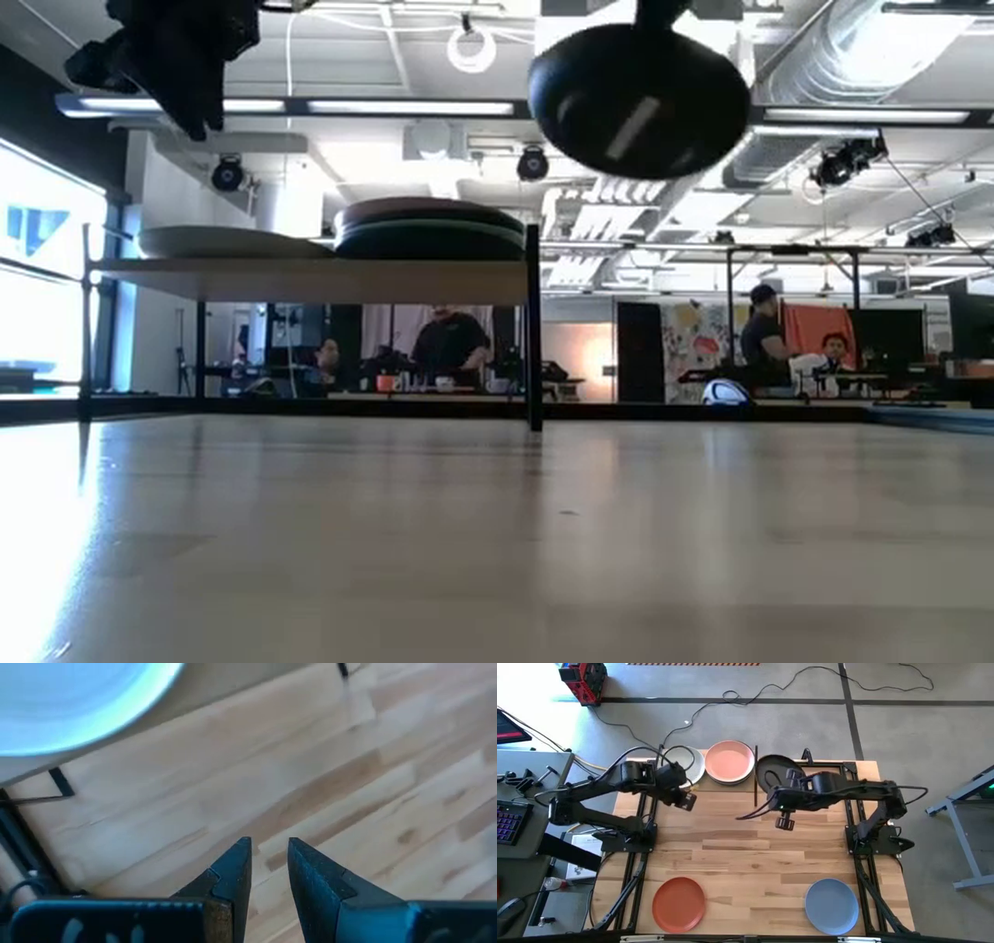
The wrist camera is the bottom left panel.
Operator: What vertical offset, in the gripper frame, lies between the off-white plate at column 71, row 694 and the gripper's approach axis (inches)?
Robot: 2.6 inches up
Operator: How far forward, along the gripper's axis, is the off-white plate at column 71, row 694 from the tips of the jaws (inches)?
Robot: 2.7 inches
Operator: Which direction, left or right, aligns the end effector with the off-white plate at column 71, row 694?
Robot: Left
